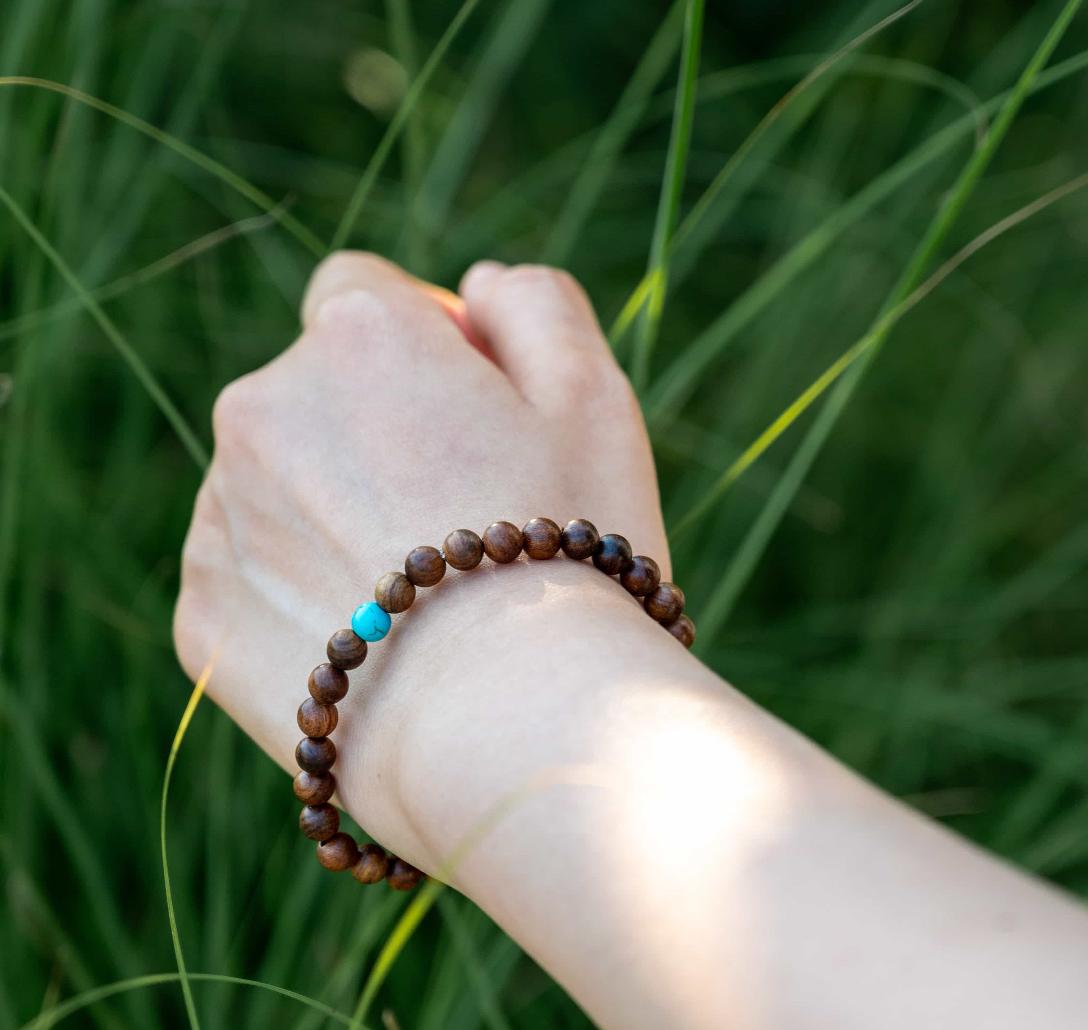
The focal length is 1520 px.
Query: Not the length, the width: how wide is the beaded bracelet at pixel [380, 623]?
Options: 40mm | 66mm | 24mm
Result: 66mm
